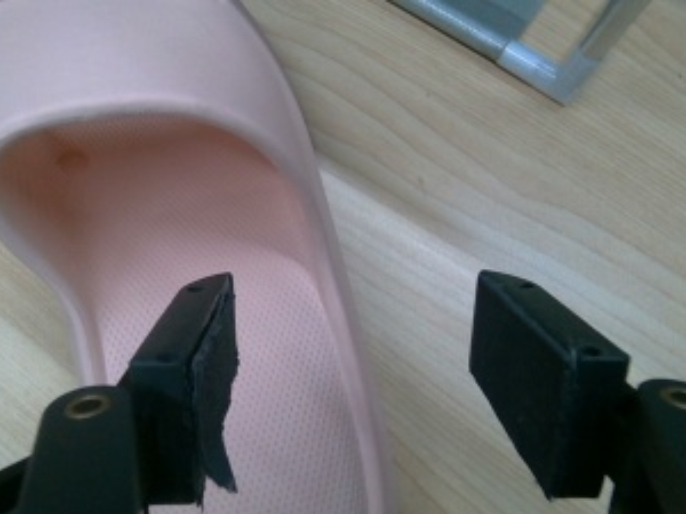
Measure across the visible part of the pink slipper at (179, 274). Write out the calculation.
Physical size ≈ 8.2 cm
Opposite edges: (64, 306), (331, 234)
Size in pixels = √((331 - 64)² + (306 - 234)²) = 277 px
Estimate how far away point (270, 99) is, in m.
0.146
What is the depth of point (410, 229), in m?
0.196
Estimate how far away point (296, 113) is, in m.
0.180
